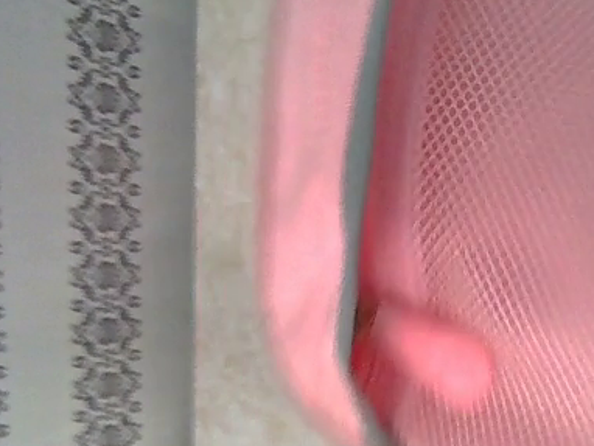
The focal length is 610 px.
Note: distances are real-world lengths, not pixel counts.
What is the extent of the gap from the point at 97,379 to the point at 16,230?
174 mm

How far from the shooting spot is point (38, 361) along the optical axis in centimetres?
62.2

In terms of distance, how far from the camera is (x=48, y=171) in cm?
62.2

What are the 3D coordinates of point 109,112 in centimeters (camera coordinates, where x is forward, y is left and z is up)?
(65.1, 18.7, 10.9)

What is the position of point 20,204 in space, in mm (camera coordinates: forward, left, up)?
(609, 260, 16)

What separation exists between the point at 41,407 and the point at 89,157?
0.845 feet

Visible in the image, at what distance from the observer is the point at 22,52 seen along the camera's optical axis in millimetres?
604

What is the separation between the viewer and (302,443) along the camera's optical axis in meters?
0.480

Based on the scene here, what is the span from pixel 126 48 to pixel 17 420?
1.275 feet

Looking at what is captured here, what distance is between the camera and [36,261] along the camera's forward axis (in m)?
0.618

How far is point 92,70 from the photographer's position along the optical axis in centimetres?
64.0

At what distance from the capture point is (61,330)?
63.3 cm

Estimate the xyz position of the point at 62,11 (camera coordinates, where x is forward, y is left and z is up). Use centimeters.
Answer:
(62.2, 21.9, 19.8)

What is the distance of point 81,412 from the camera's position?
647 millimetres

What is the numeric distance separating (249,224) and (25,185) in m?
0.228

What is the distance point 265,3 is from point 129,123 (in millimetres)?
213

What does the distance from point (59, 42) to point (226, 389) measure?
36.7cm

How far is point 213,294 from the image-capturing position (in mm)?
605
